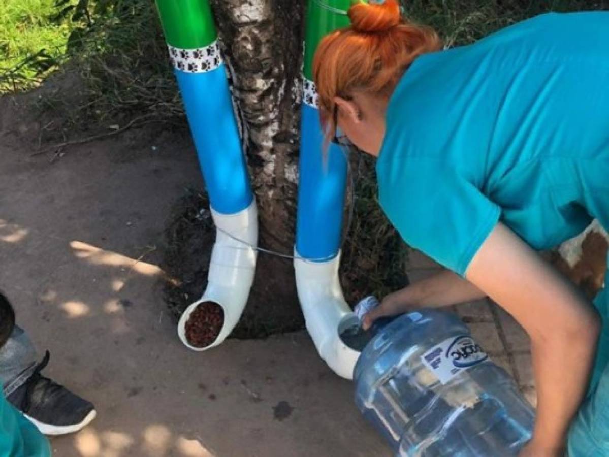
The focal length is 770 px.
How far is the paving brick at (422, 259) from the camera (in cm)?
316.6
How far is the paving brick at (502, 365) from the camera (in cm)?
275.4
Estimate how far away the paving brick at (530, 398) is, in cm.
265.8
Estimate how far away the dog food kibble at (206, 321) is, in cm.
285.2
